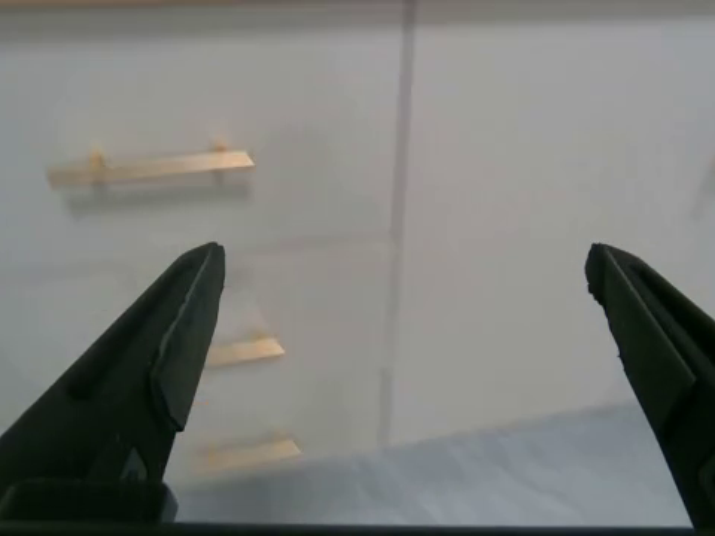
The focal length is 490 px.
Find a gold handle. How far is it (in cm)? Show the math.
Pixel: (218, 161)
Edge pixels: (47, 171), (251, 158)
Span in pixels = sqrt((251 - 47)^2 + (171 - 158)^2) = 204 px
Real span: about 16.6 cm
Depth = focal length * real span / span in pixels = 490 * 16.6 / 204 = 39.9 cm
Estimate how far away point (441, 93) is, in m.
0.438
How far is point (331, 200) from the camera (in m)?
0.486
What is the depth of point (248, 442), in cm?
71.1
